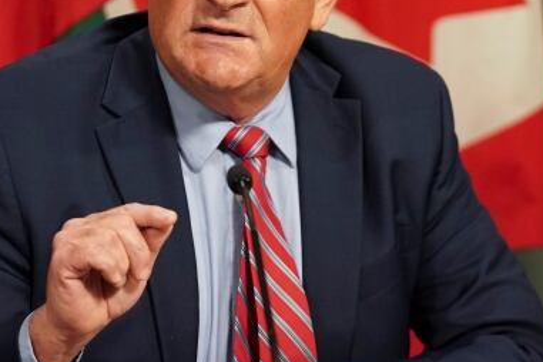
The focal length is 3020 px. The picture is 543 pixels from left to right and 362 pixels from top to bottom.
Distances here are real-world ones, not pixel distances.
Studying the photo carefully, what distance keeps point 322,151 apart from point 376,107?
0.24 meters

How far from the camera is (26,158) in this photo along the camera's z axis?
4.39 meters

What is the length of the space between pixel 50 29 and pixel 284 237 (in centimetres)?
130

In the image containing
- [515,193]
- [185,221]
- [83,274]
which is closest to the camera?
[83,274]

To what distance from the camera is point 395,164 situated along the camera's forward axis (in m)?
4.91

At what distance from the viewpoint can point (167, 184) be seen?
4.49m

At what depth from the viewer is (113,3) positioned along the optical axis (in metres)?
5.82

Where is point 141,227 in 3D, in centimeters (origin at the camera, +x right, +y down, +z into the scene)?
(-15, 5, 349)

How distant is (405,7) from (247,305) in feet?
6.16

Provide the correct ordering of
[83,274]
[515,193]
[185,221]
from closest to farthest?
[83,274], [185,221], [515,193]

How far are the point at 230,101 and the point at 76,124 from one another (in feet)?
0.87

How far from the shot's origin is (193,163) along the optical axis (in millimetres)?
4621

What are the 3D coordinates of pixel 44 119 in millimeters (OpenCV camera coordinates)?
(-338, -92, 4508)

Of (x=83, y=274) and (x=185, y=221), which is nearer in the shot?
(x=83, y=274)

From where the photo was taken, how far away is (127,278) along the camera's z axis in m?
3.57

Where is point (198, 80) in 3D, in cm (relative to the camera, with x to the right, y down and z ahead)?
(-11, -15, 456)

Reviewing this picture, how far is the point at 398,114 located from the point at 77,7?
943 mm

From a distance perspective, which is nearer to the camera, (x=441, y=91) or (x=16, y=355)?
(x=16, y=355)

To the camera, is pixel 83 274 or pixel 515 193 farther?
pixel 515 193

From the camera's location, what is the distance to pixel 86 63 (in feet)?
15.6

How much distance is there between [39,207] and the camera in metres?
4.33

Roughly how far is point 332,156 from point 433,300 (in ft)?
0.94

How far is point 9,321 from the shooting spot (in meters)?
3.78
